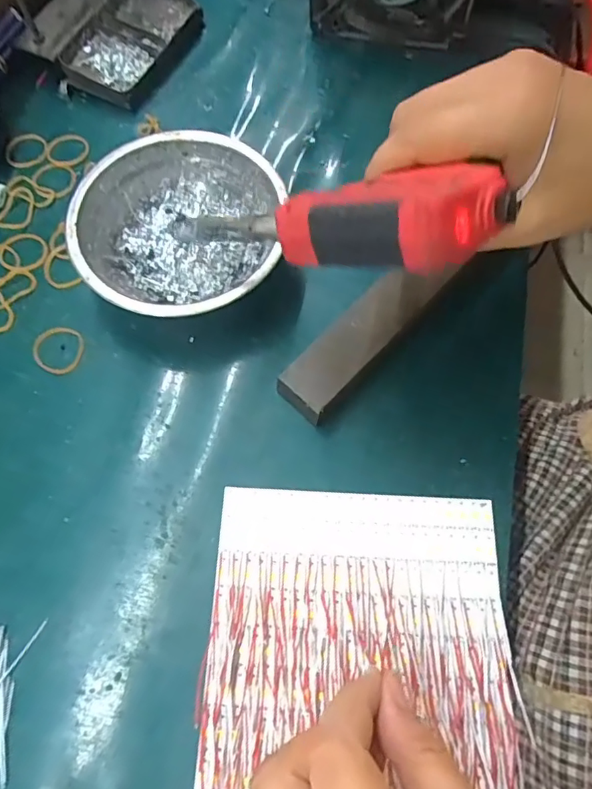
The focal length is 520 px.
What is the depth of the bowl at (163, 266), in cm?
32.2
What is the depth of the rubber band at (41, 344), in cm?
31.7
